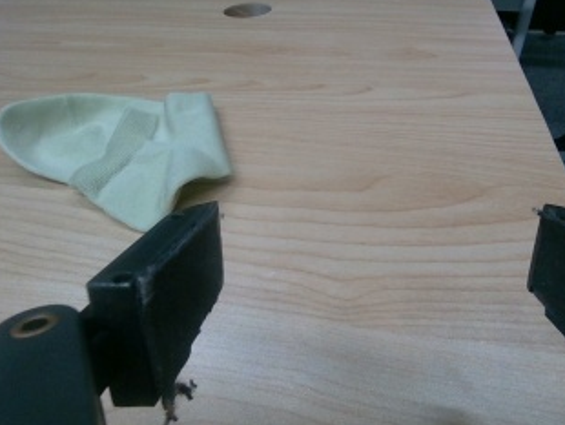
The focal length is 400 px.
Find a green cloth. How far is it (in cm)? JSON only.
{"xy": [121, 146], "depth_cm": 22.7}
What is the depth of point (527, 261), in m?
0.16
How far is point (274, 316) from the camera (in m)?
0.14
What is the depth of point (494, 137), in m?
0.23
